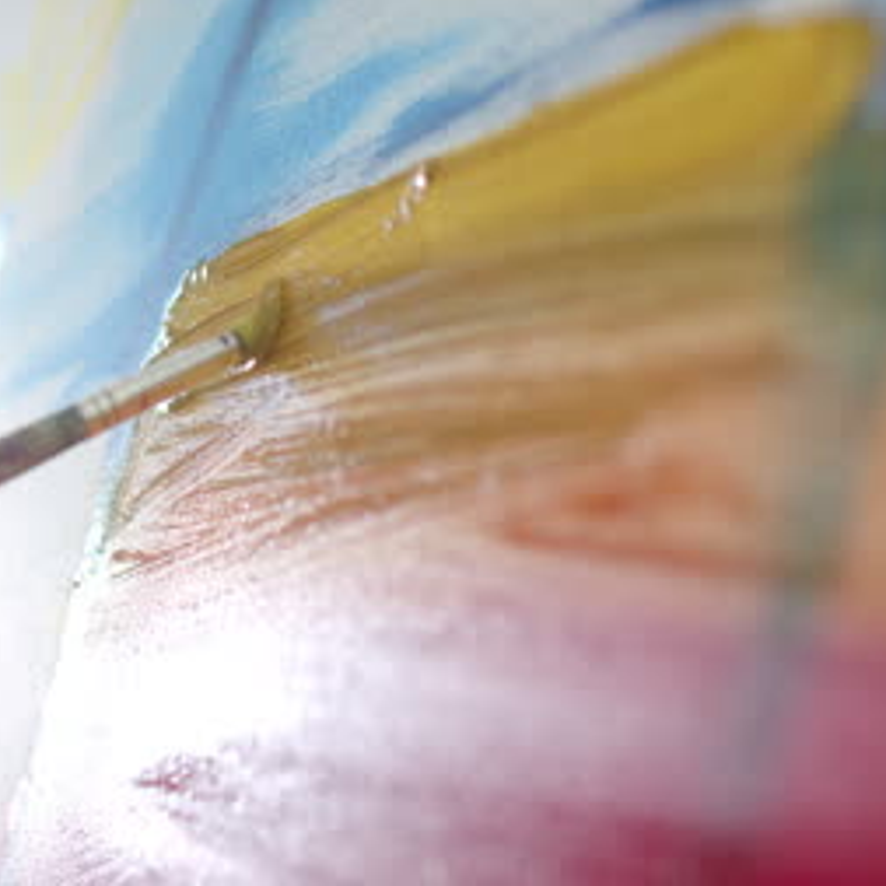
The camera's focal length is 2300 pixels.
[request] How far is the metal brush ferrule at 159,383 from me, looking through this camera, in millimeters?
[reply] ~510 millimeters
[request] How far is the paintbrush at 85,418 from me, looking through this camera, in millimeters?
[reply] ~521 millimeters
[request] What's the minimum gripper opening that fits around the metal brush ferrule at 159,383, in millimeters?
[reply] ~8 millimeters
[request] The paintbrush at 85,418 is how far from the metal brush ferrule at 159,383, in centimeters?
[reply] ~2.2 centimeters
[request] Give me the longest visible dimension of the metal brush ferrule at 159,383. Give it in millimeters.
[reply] ~39 millimeters
